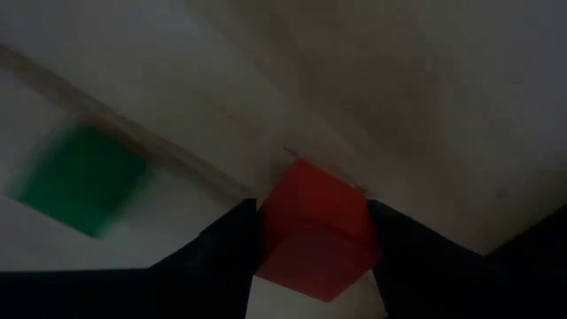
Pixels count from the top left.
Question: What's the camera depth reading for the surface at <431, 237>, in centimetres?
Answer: approximately 7.3 cm

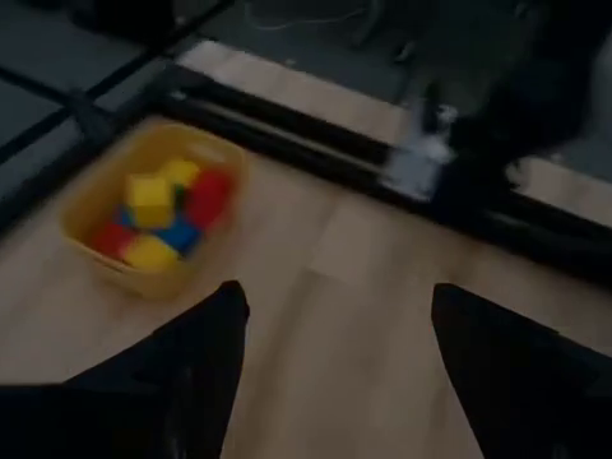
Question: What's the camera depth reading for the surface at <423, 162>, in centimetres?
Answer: approximately 45.0 cm

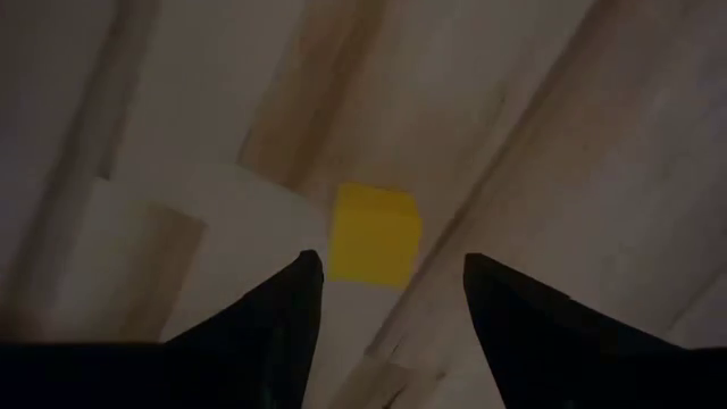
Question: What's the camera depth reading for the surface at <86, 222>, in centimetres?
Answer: approximately 15.2 cm

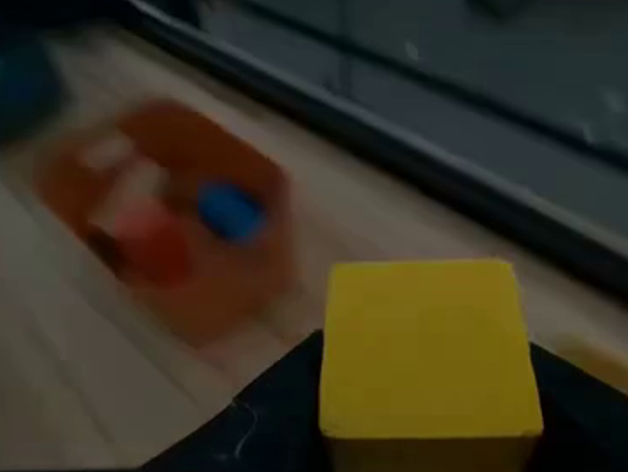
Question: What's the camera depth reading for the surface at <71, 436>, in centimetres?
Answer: approximately 29.3 cm

